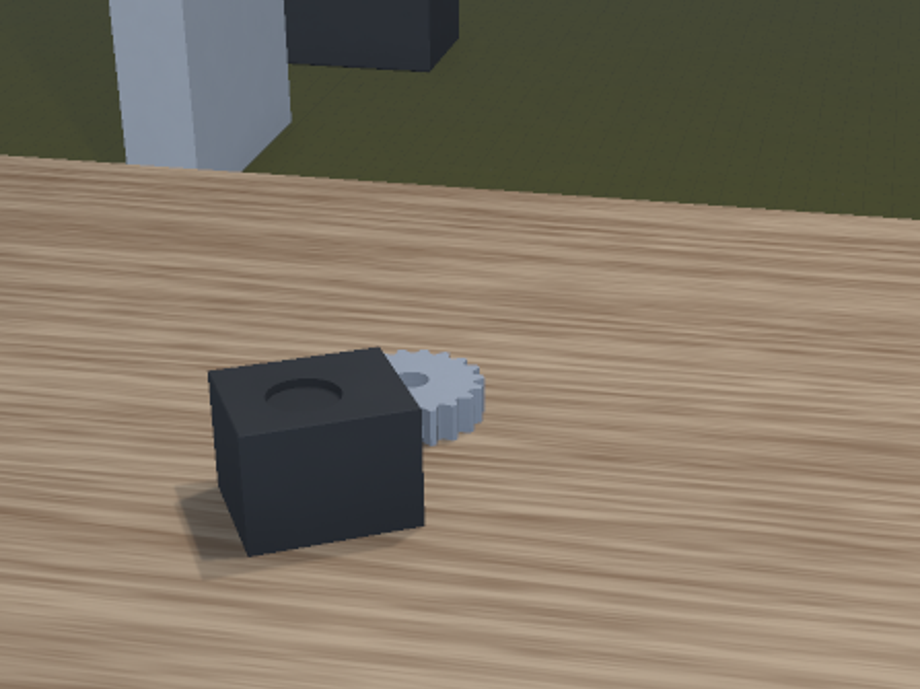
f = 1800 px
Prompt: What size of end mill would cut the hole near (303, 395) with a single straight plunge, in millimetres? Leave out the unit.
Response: 26

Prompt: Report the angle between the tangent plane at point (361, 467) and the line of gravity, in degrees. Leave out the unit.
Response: 0

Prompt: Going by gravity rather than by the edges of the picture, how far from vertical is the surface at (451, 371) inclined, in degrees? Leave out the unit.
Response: 90

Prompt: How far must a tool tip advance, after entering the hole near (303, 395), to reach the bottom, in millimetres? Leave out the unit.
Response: 3

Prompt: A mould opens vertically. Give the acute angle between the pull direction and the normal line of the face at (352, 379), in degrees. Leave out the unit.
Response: 0

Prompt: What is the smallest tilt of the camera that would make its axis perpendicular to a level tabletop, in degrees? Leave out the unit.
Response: 65

